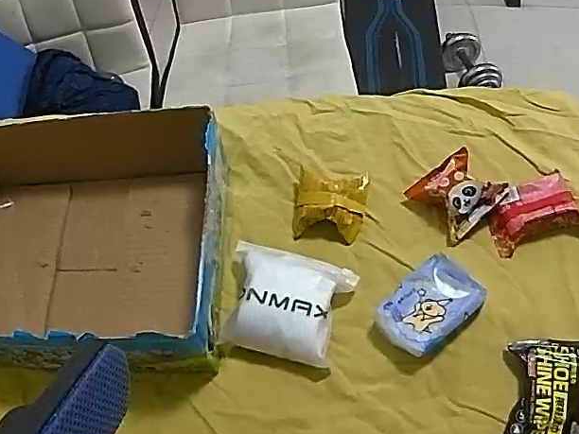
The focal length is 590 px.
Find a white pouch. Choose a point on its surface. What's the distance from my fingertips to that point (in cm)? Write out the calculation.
Where the fingertips would meet: at (372, 337), depth ~ 12.9 cm
White pouch: at (284, 306), depth ~ 51.9 cm
Ahead = object depth - fingertip depth = 51.9 - 12.9 = 39.0 cm
Right of the fingertips ~ -7.7 cm
Down from the fingertips ~ 8.2 cm
Straight-line distance = sqrt(ahead**2 + right**2 + down**2) = sqrt(39.0**2 + (-7.7)**2 + 8.2**2) = 40.6 cm
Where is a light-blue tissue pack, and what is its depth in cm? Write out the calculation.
Location: (430, 306)
Edges: (401, 280), (456, 334)
Span in the image = sqrt((456 - 401)**2 + (334 - 280)**2) = 77 px
True span ~ 7.4 cm
Distance from the camera = focal length * true span / span in the image = 590 * 7.4 / 77 = 56.7 cm
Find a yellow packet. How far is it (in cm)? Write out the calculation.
Location: (331, 201)
Edges: (295, 200), (365, 209)
Span in the image = sqrt((365 - 295)**2 + (209 - 200)**2) = 71 px
True span ~ 7.4 cm
Distance from the camera = focal length * true span / span in the image = 590 * 7.4 / 71 = 61.5 cm
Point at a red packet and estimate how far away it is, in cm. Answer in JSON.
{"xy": [539, 216], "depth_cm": 59.2}
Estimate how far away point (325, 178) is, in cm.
65.7
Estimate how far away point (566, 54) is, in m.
1.855
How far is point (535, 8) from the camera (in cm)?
200.8
